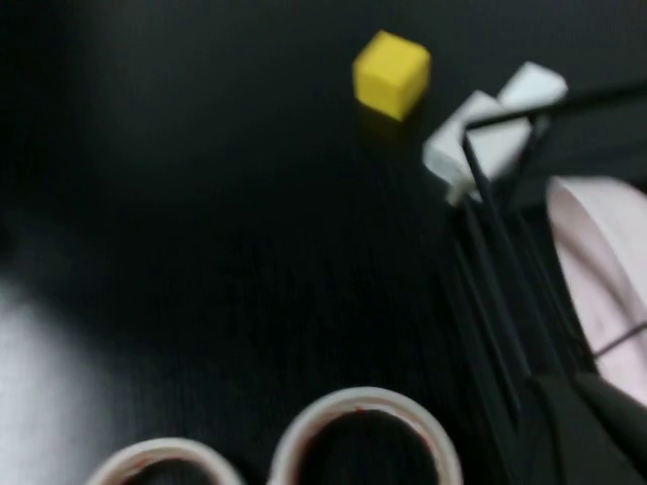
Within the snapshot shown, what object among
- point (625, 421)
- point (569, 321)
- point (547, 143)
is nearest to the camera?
point (625, 421)

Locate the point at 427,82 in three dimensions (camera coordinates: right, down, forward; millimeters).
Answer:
(72, -118, 418)

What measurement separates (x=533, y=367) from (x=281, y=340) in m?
0.14

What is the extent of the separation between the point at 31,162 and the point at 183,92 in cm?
11.5

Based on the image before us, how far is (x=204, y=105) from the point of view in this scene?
0.43 metres

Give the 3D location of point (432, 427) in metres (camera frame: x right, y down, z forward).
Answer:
(0.055, 0.086, 0.308)

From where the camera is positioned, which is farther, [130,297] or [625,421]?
[130,297]

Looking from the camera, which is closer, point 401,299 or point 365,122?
point 401,299

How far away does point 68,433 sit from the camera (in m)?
0.35

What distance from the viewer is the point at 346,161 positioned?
1.312ft

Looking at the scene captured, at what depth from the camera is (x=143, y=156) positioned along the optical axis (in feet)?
1.38

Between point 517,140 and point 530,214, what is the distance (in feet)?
0.15

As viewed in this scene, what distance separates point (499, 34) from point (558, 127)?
0.09 meters

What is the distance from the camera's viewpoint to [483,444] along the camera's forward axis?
12.55 inches

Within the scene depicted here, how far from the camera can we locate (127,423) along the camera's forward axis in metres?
0.34

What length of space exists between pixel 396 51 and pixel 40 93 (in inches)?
10.24

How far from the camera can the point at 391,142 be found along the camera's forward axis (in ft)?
1.32

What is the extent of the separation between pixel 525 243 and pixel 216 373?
194mm

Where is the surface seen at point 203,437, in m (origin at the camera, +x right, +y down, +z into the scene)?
(-0.064, 0.099, 0.337)

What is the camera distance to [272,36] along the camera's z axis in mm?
451

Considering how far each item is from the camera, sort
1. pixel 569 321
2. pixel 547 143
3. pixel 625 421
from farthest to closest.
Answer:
1. pixel 547 143
2. pixel 569 321
3. pixel 625 421

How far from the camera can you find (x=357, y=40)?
1.449 ft

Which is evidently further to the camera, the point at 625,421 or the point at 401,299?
the point at 401,299
